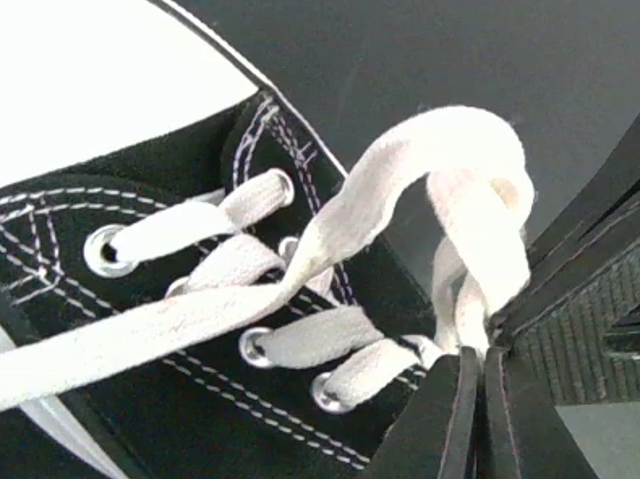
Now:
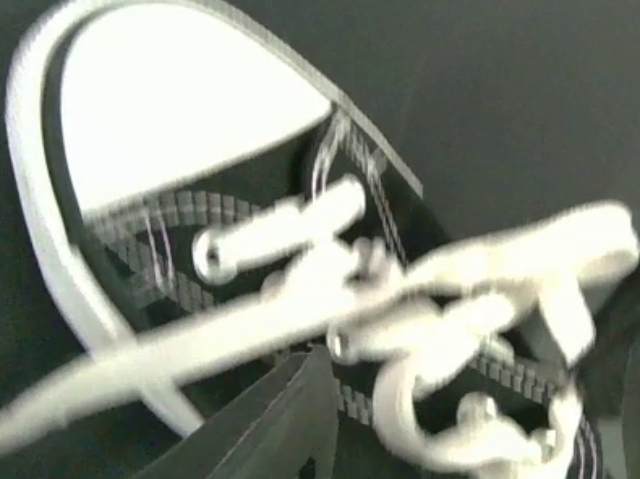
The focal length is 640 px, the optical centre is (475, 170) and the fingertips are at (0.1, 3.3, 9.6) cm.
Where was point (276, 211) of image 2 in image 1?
[186, 202]
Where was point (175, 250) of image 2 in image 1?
[65, 249]
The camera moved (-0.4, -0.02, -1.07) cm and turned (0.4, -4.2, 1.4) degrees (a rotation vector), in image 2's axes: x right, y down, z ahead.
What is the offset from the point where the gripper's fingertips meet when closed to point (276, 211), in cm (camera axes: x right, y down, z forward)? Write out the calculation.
Match in image 1: (186, 202)
Lens distortion: small
With the camera's turn undone = (186, 202) rotated by (-0.4, 4.2, -1.4) degrees = (242, 212)
Shift in x = 242 - 276 = -34 px
Pixels from centre = 242 - 475 = -233 px
Depth = (focal length * move right - pixels from centre * move ahead) / shift = (640 * (-0.4) - (-233) * (-1.07)) / (-34) = (-256 - 249.31) / (-34) = -505.31 / (-34) = 14.9 cm
Right of the camera = (x - centre x) * depth / focal length = (276 - 475) * 14.9 / 640 = -4.6 cm
Down from the camera = (y - centre y) * depth / focal length = (211 - 170) * 14.9 / 640 = 1.0 cm
From the fingertips = (right, down, depth) - fingertips = (-4.6, 1.0, 14.9) - (0.1, 3.3, 9.6) = (-4.7, -2.3, 5.3) cm
If I closed now, would that point be between the fingertips? no
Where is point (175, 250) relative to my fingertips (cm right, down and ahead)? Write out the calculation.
Match in image 1: (65, 249)
Lens distortion: small
With the camera's turn undone = (65, 249) rotated by (-0.4, 4.2, -1.4) degrees = (130, 259)
Shift in x = 130 - 175 = -45 px
Pixels from centre = 130 - 475 = -345 px
Depth = (focal length * move right - pixels from centre * move ahead) / shift = (640 * (-0.4) - (-345) * (-1.07)) / (-45) = (-256 - 369.15) / (-45) = -625.15 / (-45) = 13.9 cm
Right of the camera = (x - centre x) * depth / focal length = (175 - 475) * 13.9 / 640 = -6.5 cm
Down from the camera = (y - centre y) * depth / focal length = (250 - 170) * 13.9 / 640 = 1.7 cm
From the fingertips = (right, down, depth) - fingertips = (-6.5, 1.7, 13.9) - (0.1, 3.3, 9.6) = (-6.6, -1.6, 4.3) cm
If I closed now, would that point be between the fingertips? no
